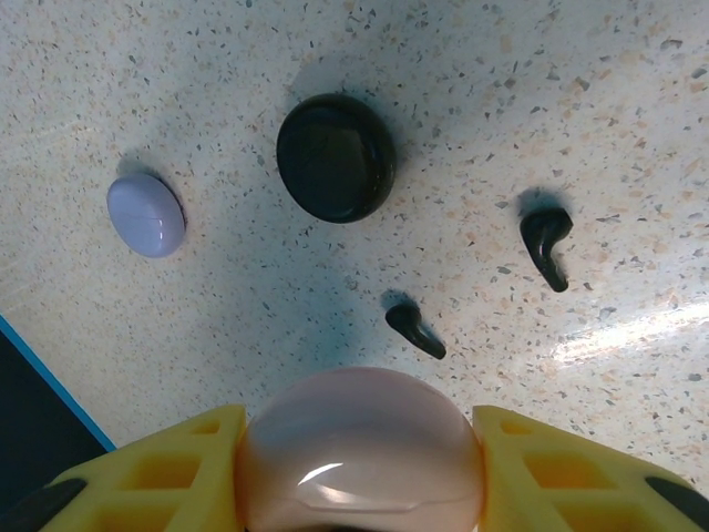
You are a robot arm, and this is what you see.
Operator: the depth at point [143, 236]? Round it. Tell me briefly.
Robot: It's 24 cm away.
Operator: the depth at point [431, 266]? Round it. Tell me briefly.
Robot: It's 18 cm away.
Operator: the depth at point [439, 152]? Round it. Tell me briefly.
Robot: It's 16 cm away.
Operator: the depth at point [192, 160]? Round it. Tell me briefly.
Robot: It's 22 cm away.
